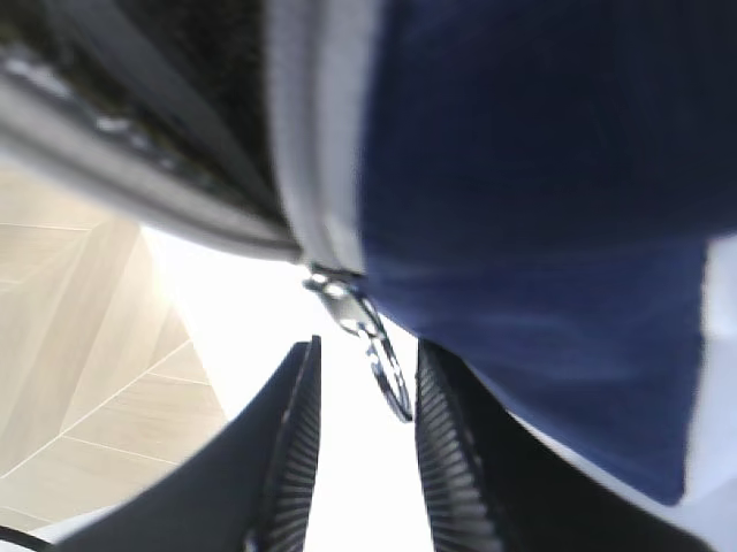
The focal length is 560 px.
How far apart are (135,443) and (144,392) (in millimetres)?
89

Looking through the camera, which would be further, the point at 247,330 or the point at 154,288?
the point at 154,288

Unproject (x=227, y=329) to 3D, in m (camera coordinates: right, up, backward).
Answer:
(-0.052, -0.027, -0.204)

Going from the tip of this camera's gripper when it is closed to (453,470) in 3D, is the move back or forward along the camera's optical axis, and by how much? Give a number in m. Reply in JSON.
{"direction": "back", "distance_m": 0.041}

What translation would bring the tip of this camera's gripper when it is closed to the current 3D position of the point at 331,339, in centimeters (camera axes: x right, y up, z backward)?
(-1.2, -0.3, -6.9)

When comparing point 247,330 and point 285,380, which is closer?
point 285,380

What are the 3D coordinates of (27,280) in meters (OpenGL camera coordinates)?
(-0.778, -0.057, -1.289)

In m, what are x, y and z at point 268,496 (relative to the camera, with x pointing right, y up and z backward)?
(-0.012, -0.028, -0.066)

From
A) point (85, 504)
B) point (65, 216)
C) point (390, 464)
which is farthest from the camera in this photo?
point (65, 216)

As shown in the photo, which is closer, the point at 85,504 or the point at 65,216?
the point at 85,504

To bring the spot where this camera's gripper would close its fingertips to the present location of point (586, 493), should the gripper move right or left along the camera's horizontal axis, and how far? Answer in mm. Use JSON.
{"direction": "right", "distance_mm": 26}

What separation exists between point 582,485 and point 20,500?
1.250 metres

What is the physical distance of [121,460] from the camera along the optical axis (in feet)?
3.310

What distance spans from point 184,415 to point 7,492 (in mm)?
379

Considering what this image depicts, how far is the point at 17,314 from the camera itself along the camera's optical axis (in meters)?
1.247

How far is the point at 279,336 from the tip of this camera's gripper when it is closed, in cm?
8.2

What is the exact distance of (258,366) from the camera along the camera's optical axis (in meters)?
0.195

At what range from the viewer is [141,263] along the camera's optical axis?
1.199m

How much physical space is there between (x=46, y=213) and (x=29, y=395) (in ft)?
1.487

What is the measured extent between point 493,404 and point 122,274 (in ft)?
4.065

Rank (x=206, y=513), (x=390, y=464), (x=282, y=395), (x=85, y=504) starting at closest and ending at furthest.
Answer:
(x=206, y=513) < (x=282, y=395) < (x=390, y=464) < (x=85, y=504)

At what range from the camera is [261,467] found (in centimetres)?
7.3

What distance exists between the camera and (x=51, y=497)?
102.1cm

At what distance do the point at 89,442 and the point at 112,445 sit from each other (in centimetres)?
5.3

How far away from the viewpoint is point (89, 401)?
1.081 metres

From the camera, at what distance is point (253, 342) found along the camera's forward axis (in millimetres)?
200

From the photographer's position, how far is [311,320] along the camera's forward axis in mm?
195
